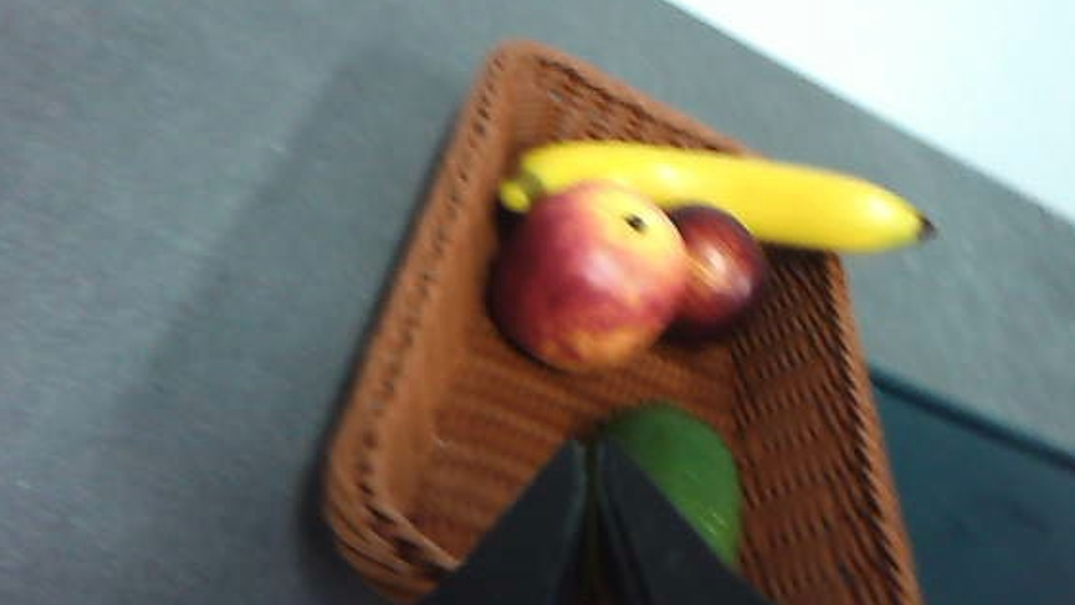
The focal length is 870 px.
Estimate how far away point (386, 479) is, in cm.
23.2
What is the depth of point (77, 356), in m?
0.266
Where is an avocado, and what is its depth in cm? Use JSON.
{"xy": [686, 477], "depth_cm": 27.2}
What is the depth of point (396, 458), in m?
0.246
